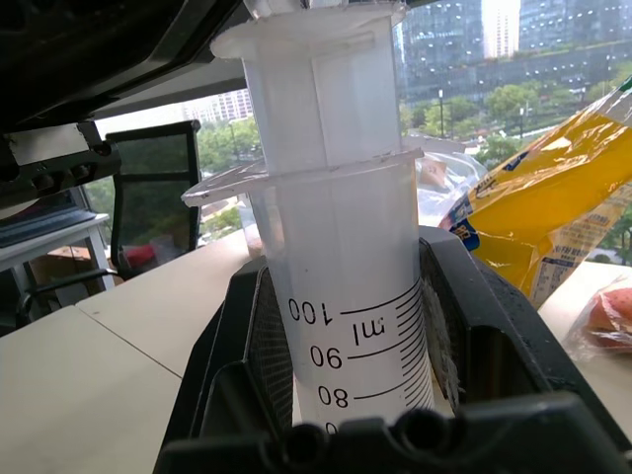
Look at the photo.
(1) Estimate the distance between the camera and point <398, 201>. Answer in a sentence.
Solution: The camera sees point <398, 201> at a depth of 76 mm.
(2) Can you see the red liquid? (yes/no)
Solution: No
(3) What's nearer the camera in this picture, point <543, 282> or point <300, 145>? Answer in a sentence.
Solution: Comparing point <543, 282> and point <300, 145>, the smaller distance from the camera belongs to point <300, 145>.
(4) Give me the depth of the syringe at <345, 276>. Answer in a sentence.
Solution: The camera's distance to the syringe at <345, 276> comes out to 76 mm.
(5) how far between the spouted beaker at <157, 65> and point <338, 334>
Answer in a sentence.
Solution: No spouted beaker in view, so I can't say.
